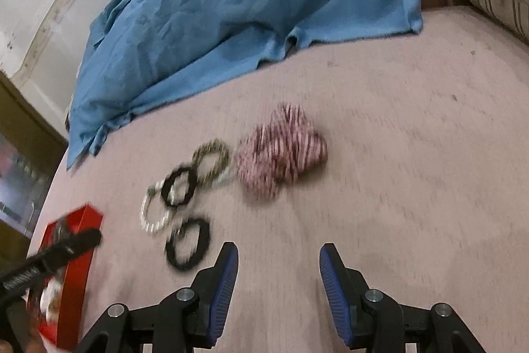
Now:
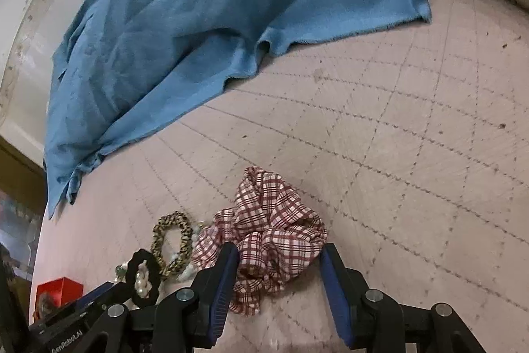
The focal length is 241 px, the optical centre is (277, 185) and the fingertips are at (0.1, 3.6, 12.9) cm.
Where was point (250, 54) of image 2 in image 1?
[280, 45]
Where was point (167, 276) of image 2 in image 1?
[203, 182]
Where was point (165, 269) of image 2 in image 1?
[201, 179]
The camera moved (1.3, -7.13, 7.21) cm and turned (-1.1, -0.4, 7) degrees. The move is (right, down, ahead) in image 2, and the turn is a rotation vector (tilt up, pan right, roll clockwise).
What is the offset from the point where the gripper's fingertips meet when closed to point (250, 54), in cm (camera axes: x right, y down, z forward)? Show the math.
In image 1: (280, 45)
Lens distortion: too large to triangulate
Depth ~ 28.4 cm
Right of the camera ~ -3.6 cm
Down from the camera ~ -17.4 cm
From the fingertips = (right, down, depth) - fingertips = (-3.6, -17.4, 28.4) - (0.1, 3.6, 12.9) = (-3.7, -21.0, 15.5) cm
Between the fingers? no
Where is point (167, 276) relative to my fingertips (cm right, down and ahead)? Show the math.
In image 1: (203, 182)
Lens distortion: too large to triangulate
Depth ~ 17.2 cm
Right of the camera ~ -9.1 cm
Down from the camera ~ 7.5 cm
From the fingertips = (right, down, depth) - fingertips = (-9.1, 7.5, 17.2) - (0.1, 3.6, 12.9) = (-9.2, 3.9, 4.3) cm
Between the fingers? no
